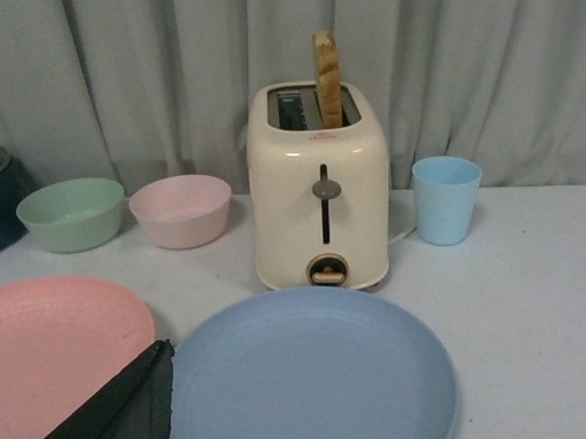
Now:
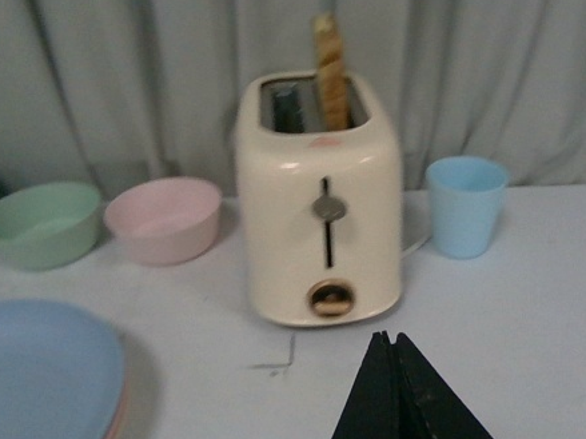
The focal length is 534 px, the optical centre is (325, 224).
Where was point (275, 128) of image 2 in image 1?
[280, 127]
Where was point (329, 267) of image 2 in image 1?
[325, 243]
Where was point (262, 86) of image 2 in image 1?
[269, 92]
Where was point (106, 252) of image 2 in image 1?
[128, 238]
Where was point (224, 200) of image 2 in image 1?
[233, 196]
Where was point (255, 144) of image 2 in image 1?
[263, 138]
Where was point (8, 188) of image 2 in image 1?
[41, 184]
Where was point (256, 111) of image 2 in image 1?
[265, 112]
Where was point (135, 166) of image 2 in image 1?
[155, 164]
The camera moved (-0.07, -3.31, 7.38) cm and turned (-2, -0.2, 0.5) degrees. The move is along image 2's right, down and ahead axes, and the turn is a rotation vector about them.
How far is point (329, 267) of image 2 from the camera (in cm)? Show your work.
In image 1: (325, 243)
Lens distortion: small
Without the rotation = (325, 243) rotated by (2, 0.2, -0.5) degrees = (327, 224)
Shift in y = 224 - 267 = -43 px
Pixels from centre = 224 - 224 = 0 px
Depth = (focal length × move down - pixels from centre × move ahead) / shift = (534 × (-3.31) - 0 × 7.38) / (-43) = (-1767.54 - 0) / (-43) = -1767.54 / (-43) = 41.1 cm
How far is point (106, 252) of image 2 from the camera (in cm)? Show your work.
In image 1: (128, 238)
Lens distortion: small
Without the rotation = (128, 238) rotated by (2, 0.2, -0.5) degrees = (130, 221)
Shift in y = 221 - 252 = -31 px
Pixels from centre = 221 - 224 = -3 px
Depth = (focal length × move down - pixels from centre × move ahead) / shift = (534 × (-3.31) - (-3) × 7.38) / (-31) = (-1767.54 - (-22.14)) / (-31) = -1745.4 / (-31) = 56.3 cm
